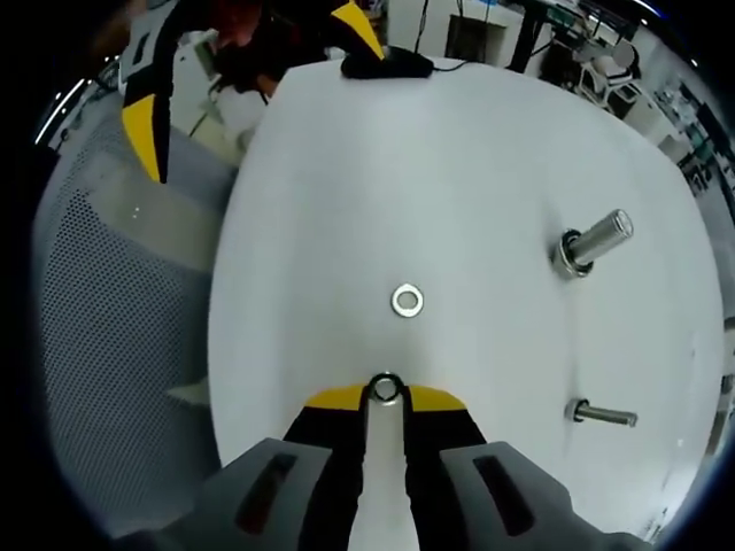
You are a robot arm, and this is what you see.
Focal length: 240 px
the loose washer located at column 407, row 301, width
(in centimetres) No need to be exact. Reply in plain English. Answer: Something like 2 centimeters.
The seated washer located at column 565, row 255 — depth in centimetres? No need to be exact. Reply in plain English. Answer: That's 13 centimeters.
The loose washer located at column 407, row 301 is how far from the camera in centimetres? No need to be exact. Reply in plain English. Answer: The depth is 14 centimeters.
What's the as-the-crow-flies distance from the loose washer located at column 407, row 301 to the held washer located at column 387, row 388 in centimetres? No need to be exact. Reply in plain English. Answer: Around 5 centimeters, point to point.
In this picture, how far from the camera is the held washer located at column 387, row 388 in centimetres? No need to be exact. Reply in plain English. Answer: Estimated at 13 centimeters.
